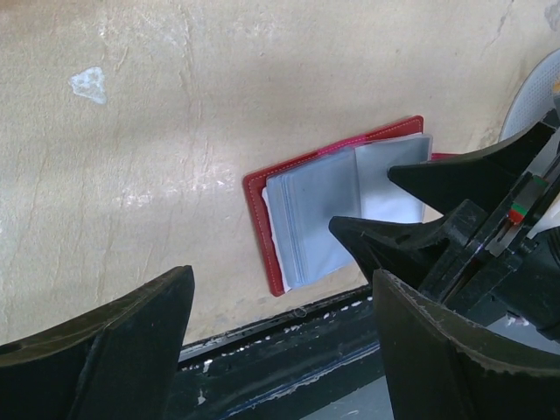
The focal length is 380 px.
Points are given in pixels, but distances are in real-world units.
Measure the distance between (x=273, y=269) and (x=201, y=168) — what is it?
0.096 meters

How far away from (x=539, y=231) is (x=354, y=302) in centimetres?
20.9

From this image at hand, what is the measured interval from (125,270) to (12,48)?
12.7 centimetres

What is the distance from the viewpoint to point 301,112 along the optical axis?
0.836ft

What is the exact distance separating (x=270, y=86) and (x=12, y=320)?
0.656ft

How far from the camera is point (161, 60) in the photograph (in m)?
0.204

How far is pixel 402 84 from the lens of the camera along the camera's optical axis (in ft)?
0.949

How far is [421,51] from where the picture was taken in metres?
0.288

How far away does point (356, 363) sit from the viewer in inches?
14.63

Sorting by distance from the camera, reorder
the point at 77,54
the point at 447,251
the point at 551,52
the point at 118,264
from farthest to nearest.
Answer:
the point at 551,52 > the point at 118,264 > the point at 77,54 > the point at 447,251

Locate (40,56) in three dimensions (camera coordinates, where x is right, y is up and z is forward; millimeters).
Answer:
(-111, 71, 180)

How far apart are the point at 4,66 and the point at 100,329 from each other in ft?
0.502

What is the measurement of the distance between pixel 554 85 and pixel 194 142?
18.0cm

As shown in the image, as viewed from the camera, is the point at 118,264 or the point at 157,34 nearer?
the point at 157,34

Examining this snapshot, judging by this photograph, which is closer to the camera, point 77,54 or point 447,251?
point 447,251

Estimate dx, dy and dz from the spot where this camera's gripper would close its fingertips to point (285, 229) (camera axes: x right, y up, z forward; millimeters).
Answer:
(4, 11, 121)

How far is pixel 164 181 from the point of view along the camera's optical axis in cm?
22.7

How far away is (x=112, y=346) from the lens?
0.084 m

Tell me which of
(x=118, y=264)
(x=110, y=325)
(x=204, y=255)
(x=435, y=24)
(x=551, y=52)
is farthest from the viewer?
(x=551, y=52)

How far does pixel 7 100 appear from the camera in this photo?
0.589ft

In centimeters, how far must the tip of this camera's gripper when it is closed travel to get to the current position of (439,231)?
7.3

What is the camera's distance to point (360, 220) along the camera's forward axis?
0.238 meters

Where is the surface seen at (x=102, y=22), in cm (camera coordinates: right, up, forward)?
(-8.6, 9.1, 18.7)

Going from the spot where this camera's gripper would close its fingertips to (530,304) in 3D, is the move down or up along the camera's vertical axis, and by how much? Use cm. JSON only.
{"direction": "down", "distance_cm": 2.2}

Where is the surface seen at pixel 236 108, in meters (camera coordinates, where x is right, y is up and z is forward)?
(-0.026, 0.062, 0.233)

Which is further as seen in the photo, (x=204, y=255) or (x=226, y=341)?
(x=226, y=341)

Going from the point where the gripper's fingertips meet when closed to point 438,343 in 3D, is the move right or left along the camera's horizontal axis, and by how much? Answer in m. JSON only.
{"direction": "right", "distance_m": 0.033}
